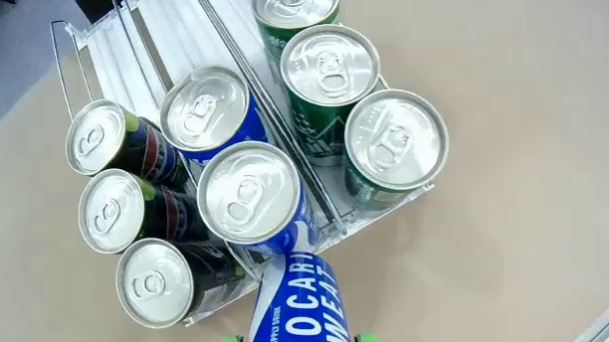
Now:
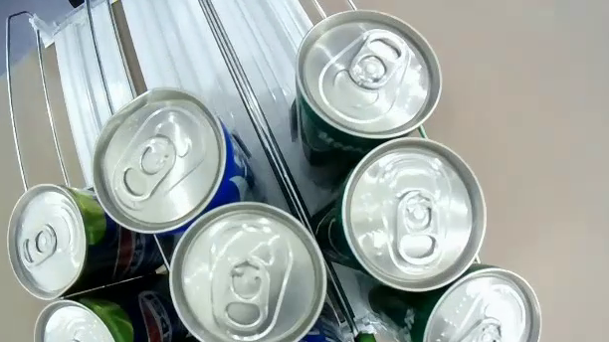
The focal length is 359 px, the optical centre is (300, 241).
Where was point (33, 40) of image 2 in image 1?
[68, 43]
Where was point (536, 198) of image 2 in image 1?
[490, 111]
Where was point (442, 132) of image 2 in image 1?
[396, 69]
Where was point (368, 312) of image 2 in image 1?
[352, 209]
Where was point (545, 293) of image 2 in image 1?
[517, 192]
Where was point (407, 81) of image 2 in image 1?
[320, 1]
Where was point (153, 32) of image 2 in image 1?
[167, 28]
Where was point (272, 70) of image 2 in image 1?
[258, 42]
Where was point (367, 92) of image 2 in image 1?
[296, 11]
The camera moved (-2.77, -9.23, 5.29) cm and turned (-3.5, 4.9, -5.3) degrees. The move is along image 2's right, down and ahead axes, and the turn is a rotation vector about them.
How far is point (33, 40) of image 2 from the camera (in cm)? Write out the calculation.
In image 1: (68, 43)
Lens distortion: too large to triangulate
Estimated depth ≈ 24.9 cm
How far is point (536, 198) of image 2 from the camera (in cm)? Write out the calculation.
In image 1: (490, 111)
Lens distortion: too large to triangulate
Estimated depth ≈ 25.5 cm
